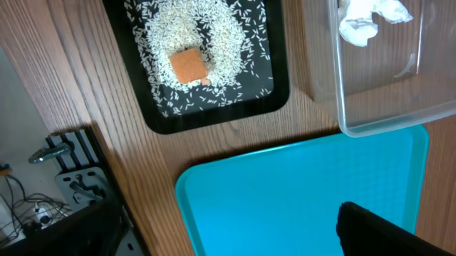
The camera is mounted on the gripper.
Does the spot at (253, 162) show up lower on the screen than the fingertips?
No.
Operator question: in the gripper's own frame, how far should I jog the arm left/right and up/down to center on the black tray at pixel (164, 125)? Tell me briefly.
Shift 9.0 cm left and 6.6 cm down.
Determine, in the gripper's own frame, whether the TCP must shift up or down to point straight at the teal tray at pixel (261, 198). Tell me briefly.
The gripper should go down.
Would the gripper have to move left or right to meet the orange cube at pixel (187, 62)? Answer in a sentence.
Compared with the jaws, the orange cube at pixel (187, 62) is off to the left.
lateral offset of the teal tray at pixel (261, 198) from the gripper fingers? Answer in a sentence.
The lateral shift required before the jaws line up with the teal tray at pixel (261, 198) is 5.6 cm right.
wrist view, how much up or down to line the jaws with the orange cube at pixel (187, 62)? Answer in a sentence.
In the end effector's frame, the orange cube at pixel (187, 62)'s up/down displacement from the approach line is 2.1 cm up.
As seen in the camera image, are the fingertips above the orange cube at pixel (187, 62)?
No.
